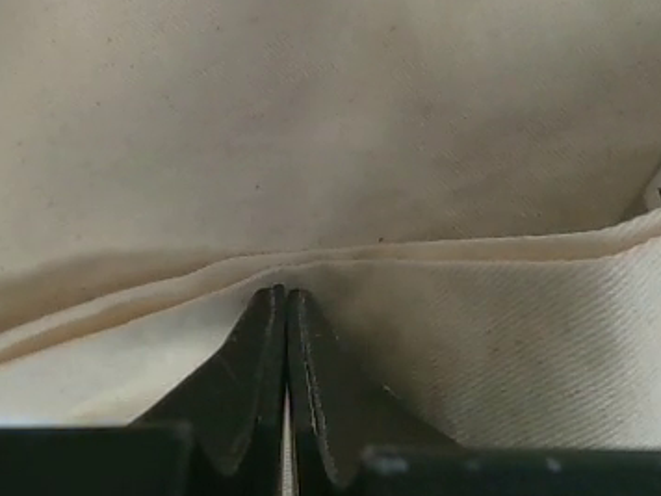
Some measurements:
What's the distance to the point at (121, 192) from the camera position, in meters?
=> 0.15 m
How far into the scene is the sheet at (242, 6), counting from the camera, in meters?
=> 0.13 m
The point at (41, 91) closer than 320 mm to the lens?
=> Yes
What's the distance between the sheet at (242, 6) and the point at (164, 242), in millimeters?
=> 49 mm
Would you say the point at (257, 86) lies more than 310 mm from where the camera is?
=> No
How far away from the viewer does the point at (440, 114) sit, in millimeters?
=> 132 mm
